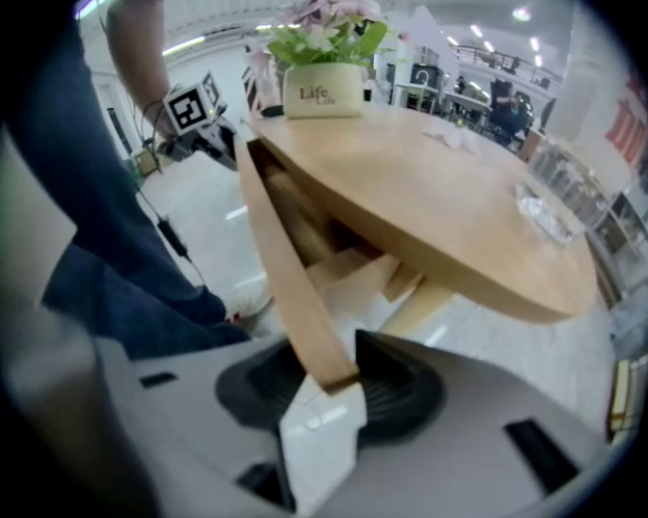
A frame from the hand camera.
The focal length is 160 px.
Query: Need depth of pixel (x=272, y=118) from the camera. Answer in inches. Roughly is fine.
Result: approximately 9 inches
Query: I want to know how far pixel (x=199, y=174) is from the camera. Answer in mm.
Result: approximately 1325 millimetres
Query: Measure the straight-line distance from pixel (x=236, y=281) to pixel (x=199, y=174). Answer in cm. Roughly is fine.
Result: approximately 160 centimetres
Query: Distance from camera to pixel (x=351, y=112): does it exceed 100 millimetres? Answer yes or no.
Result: yes
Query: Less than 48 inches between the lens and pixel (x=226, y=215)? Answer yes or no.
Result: yes
